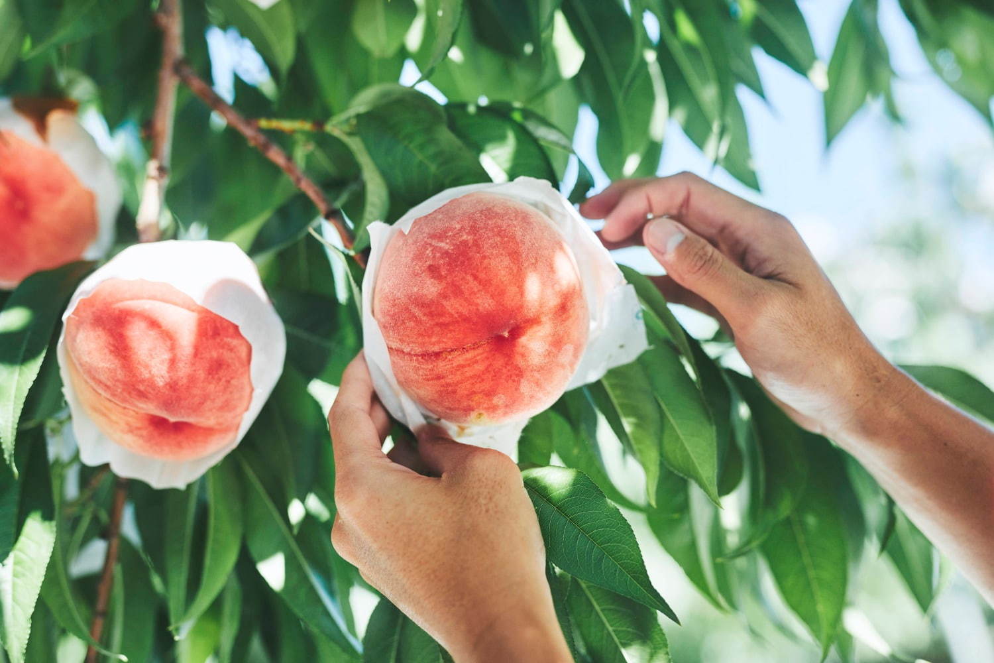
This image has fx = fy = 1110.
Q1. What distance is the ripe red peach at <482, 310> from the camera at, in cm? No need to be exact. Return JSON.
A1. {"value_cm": 39}

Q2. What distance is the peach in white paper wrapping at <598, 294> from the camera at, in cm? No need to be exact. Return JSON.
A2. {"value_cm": 44}

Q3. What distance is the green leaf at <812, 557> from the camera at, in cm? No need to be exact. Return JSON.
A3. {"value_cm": 49}

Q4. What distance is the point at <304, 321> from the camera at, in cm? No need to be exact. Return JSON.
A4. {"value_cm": 49}

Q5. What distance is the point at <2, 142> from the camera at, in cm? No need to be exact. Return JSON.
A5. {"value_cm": 49}

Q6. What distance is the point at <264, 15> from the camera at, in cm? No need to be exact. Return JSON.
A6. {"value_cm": 51}

